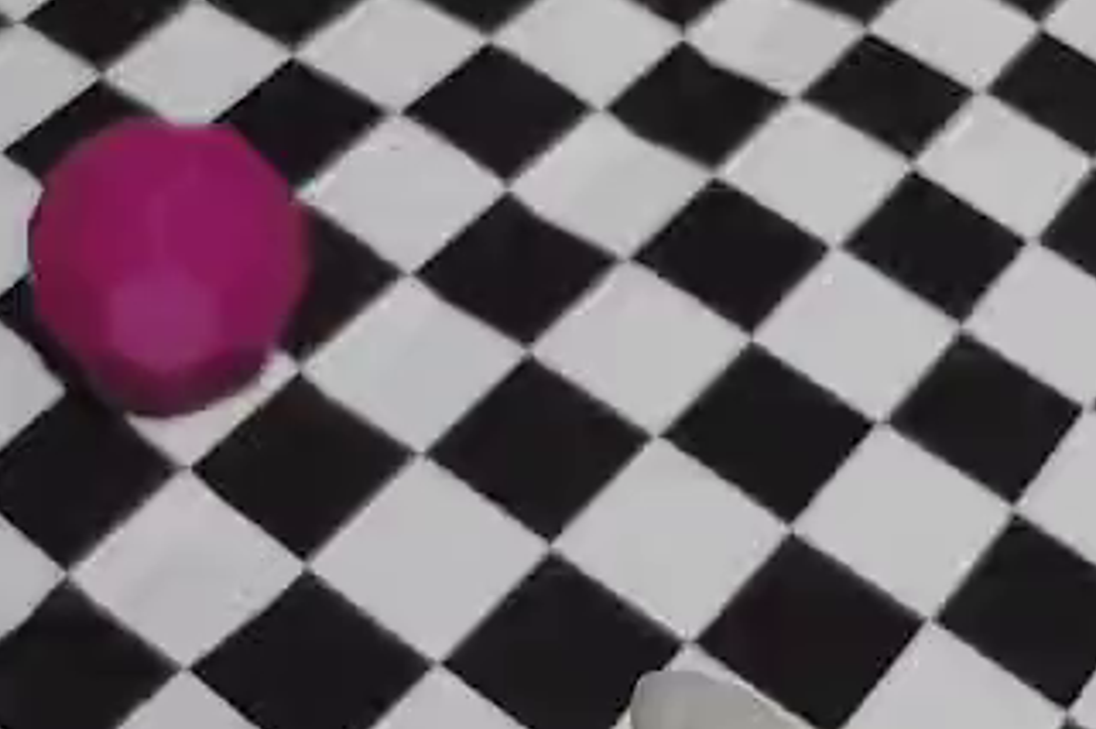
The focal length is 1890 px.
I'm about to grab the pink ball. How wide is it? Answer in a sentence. The pink ball measures 3.4 cm across.
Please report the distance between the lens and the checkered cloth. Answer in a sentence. The depth of the checkered cloth is 23.2 cm.
